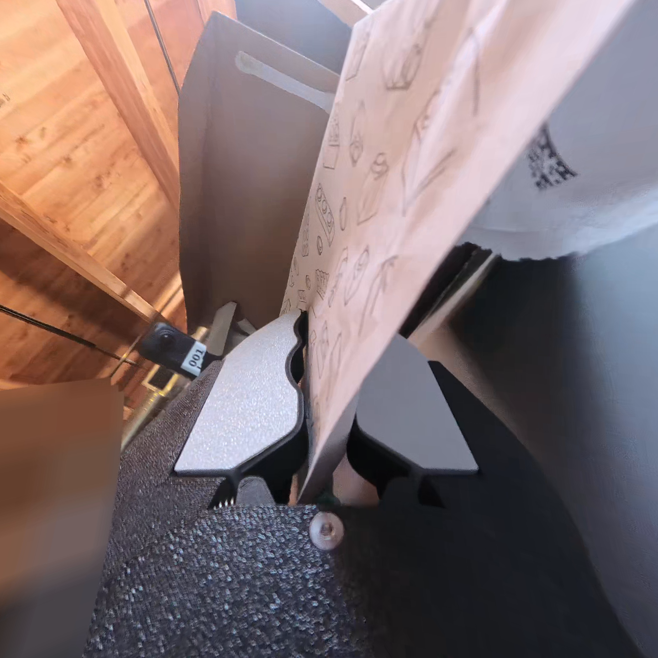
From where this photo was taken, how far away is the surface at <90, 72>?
I'd estimate 2.13 m.
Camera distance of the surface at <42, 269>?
Roughly 2.46 m.
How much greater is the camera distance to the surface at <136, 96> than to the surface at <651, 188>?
Something like 2.13 m.
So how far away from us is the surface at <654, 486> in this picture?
0.10 m from the camera.
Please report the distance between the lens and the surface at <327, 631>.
It's about 0.04 m away.
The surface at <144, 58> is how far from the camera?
The surface at <144, 58> sits about 2.42 m away.
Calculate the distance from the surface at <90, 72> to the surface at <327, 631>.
I get 3.36 m.
